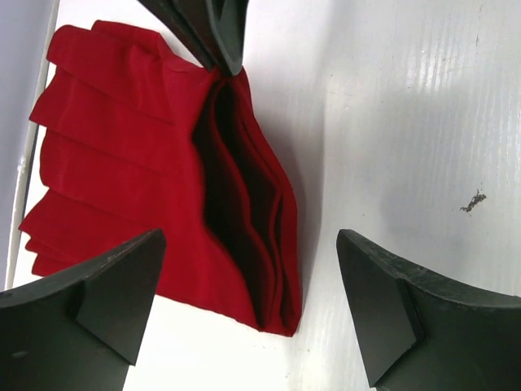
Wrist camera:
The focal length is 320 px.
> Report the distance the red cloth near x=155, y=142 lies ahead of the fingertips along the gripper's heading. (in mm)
149 mm
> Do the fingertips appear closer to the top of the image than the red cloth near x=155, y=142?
no
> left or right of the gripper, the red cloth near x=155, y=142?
left
